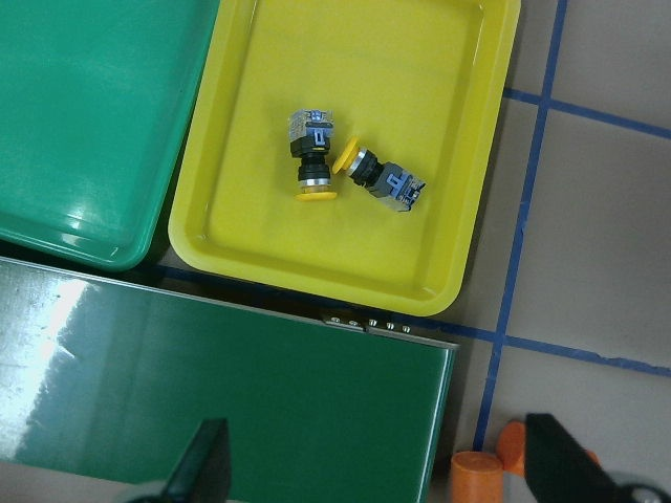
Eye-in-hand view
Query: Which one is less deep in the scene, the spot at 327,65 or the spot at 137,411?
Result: The spot at 137,411
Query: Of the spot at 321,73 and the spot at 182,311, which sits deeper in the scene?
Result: The spot at 321,73
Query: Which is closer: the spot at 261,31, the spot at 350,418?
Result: The spot at 350,418
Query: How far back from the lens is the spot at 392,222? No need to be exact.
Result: 465 mm
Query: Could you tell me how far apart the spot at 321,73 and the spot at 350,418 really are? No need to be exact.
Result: 311 mm
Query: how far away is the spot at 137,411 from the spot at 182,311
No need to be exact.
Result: 84 mm
